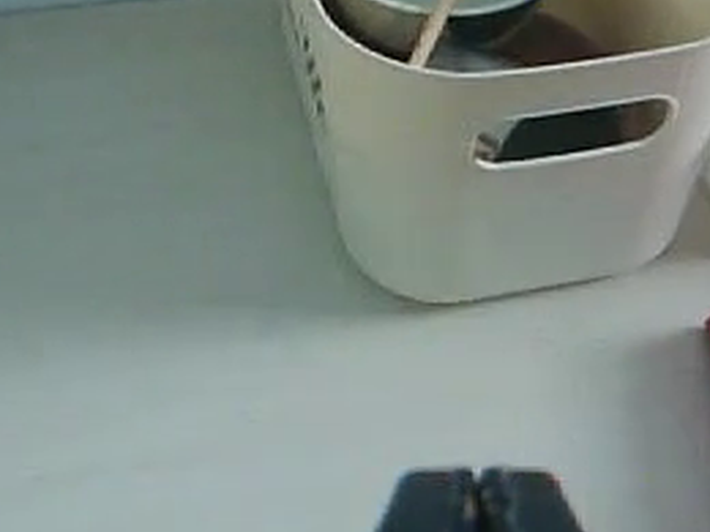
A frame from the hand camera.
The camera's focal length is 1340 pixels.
### how far away is the spot at column 69, row 309 from the camera in this shot
1) 1232 millimetres
2) 575 millimetres
3) 125 millimetres
4) 269 millimetres
2

### What's nearer the camera in this picture, the spot at column 288, row 156 or the spot at column 154, row 473?
1) the spot at column 288, row 156
2) the spot at column 154, row 473
2

### What is the distance between the camera and the spot at column 323, row 465?
1) 524 millimetres
2) 1124 millimetres
3) 2411 millimetres
4) 5170 millimetres
1

### Give the depth of the spot at column 45, row 282 relative to the camera.
1) 2167 millimetres
2) 1126 millimetres
3) 304 millimetres
4) 585 millimetres
4

### How far is the spot at column 77, row 55 beyond the spot at column 258, row 320 as seen from the camera?
1) 631 millimetres
2) 198 millimetres
3) 111 millimetres
4) 353 millimetres
3

### The spot at column 323, row 465 is how far from the spot at column 258, row 320?
1) 76 millimetres
2) 36 millimetres
3) 17 millimetres
1

